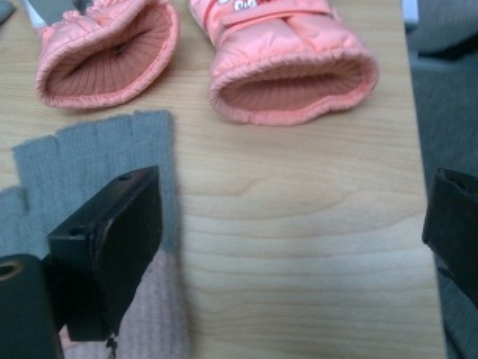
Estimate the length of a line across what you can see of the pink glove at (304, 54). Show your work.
Real size ~ 8.3 cm
Edges: (217, 54), (369, 54)
Apparent size = 369 - 217 = 152 px
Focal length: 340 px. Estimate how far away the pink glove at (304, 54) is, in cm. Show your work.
Depth = focal length * real size / apparent size = 340 * 8.3 / 152 = 18.6 cm
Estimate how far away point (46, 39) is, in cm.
22.6
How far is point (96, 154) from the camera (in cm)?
19.6
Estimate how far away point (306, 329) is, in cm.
14.9
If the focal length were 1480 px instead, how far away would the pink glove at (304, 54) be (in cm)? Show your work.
Depth = focal length * real size / apparent size = 1480 * 8.3 / 152 = 80.8 cm
